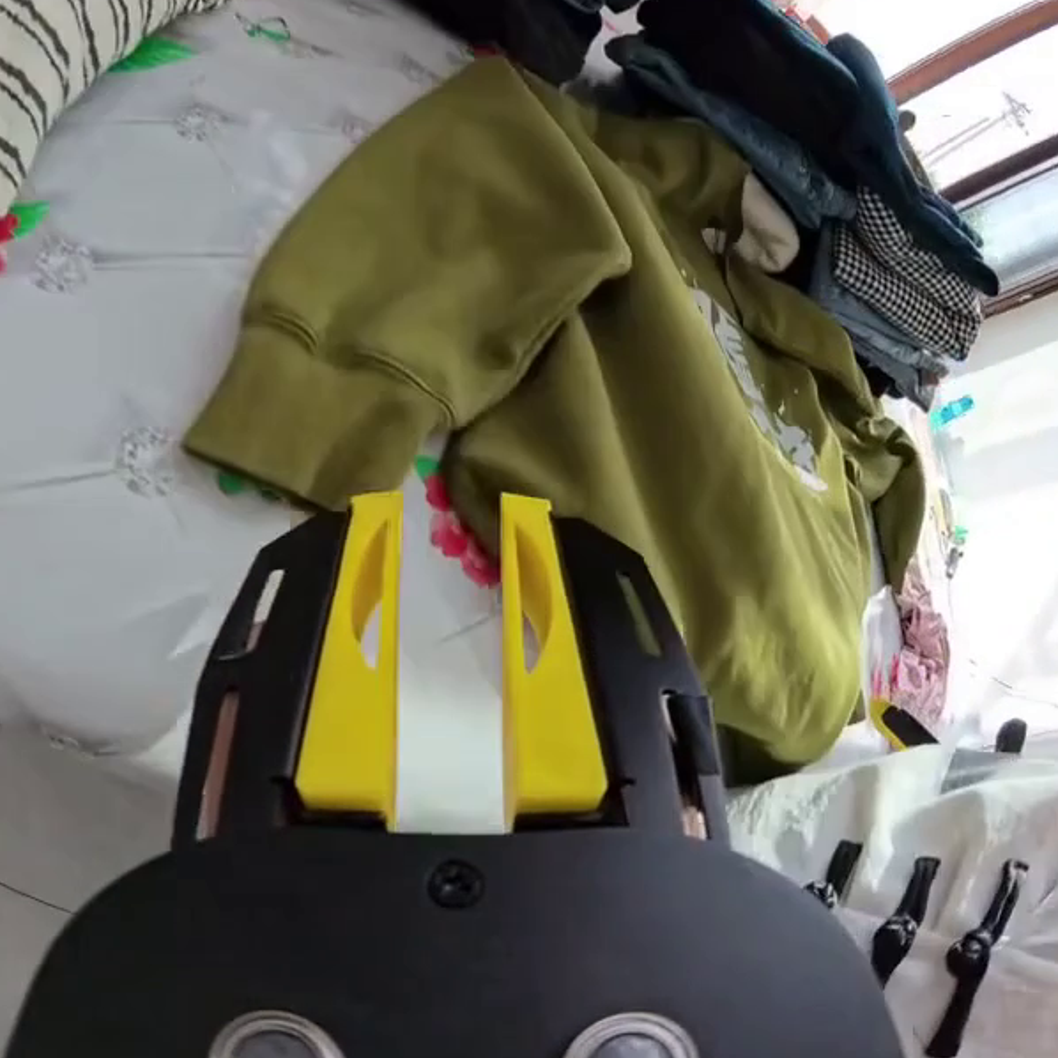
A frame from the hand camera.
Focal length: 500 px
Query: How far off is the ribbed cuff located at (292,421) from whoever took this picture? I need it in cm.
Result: 19.0 centimetres
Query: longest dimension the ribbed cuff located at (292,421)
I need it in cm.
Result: 8.5 centimetres
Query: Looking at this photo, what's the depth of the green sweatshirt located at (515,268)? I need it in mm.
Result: 266 millimetres
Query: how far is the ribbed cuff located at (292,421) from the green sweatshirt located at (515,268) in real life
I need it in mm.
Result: 160 millimetres
